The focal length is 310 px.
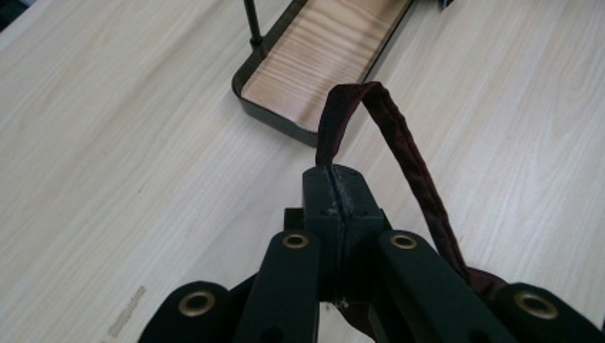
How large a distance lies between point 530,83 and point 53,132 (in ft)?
1.44

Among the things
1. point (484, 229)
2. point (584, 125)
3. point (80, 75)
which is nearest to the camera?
point (484, 229)

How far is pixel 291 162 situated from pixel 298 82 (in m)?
0.07

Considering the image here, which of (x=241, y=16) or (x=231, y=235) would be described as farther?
(x=241, y=16)

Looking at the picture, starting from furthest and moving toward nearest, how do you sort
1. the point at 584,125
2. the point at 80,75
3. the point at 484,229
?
the point at 80,75
the point at 584,125
the point at 484,229

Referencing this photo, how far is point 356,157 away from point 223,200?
11.6 cm

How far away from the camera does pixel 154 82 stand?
0.979 ft

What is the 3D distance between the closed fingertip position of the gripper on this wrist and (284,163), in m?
0.15

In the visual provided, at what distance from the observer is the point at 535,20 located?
0.973 feet

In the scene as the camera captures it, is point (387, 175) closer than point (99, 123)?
Yes

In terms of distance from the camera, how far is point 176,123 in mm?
282

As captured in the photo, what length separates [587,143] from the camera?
252mm

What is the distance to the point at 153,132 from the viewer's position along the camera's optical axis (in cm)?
28.0

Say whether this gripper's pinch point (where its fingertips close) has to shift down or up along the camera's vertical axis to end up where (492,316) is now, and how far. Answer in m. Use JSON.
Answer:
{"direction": "down", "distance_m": 0.017}

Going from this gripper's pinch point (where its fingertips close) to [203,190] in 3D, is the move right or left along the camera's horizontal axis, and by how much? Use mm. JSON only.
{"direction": "left", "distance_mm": 93}

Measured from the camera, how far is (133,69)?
30.5cm

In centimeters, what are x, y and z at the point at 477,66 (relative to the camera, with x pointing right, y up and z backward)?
(16.1, 9.7, -28.4)

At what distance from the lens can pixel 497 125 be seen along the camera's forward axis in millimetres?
263

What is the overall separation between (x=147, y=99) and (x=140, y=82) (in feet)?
0.07

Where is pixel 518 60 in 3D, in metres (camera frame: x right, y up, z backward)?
(0.199, 0.102, -0.283)

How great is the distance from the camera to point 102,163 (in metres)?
0.27

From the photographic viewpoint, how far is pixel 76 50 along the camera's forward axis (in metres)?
0.32

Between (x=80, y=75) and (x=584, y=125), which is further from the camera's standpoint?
(x=80, y=75)

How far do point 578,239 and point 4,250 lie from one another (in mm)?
450

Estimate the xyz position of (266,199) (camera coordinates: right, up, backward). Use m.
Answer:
(-0.030, -0.022, -0.253)

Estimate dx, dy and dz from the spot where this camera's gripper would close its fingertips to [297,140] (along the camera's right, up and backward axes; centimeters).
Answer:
(-1.4, 3.4, -15.5)

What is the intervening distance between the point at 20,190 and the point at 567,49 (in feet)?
1.67
